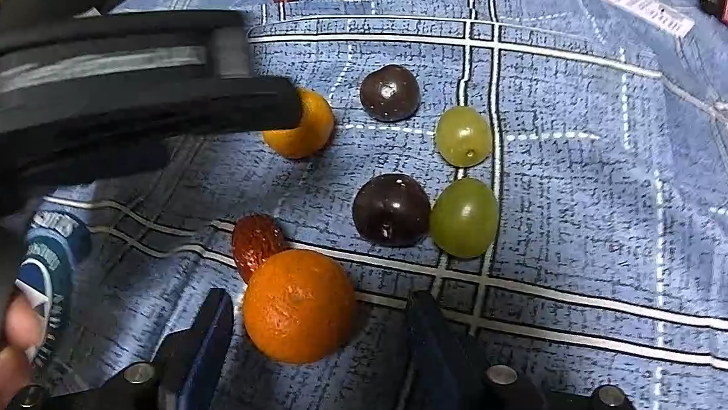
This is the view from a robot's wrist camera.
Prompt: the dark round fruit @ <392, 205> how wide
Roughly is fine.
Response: 1 inch

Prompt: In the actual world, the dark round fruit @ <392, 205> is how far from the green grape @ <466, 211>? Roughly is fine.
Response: 1 inch

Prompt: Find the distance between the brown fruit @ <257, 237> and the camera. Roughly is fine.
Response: 6 inches

